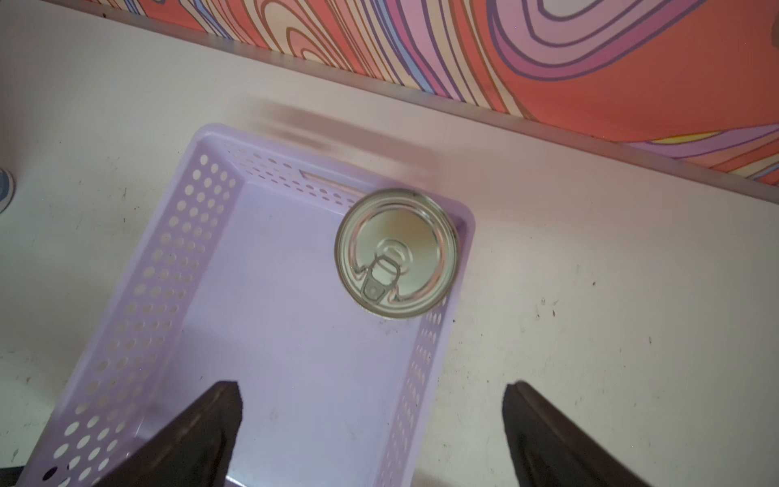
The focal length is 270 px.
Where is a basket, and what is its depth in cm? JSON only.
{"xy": [231, 303], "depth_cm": 28.8}
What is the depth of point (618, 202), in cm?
32.1
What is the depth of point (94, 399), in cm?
22.8
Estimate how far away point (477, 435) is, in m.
0.27
